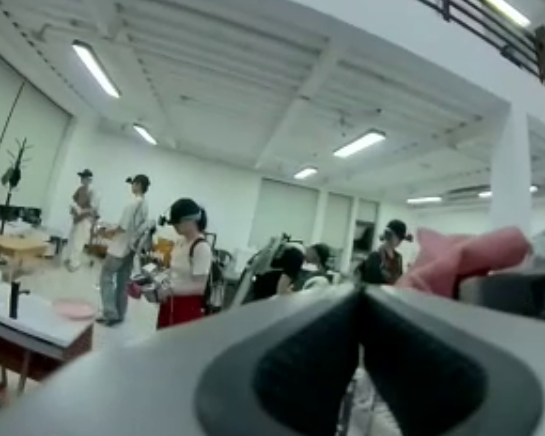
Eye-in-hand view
Input: What's the camera depth reading for pixel (341, 141)?
Output: 14.4 feet
Input: What distance separates the cloth at pixel (468, 256) from the camera?
Output: 0.5 feet
Input: Pick the nearer of pixel (485, 134) and pixel (138, 77).
Output: pixel (485, 134)
Input: Tell me how far into the scene pixel (529, 119) sits, measured from the camera.
Output: 5.7 feet
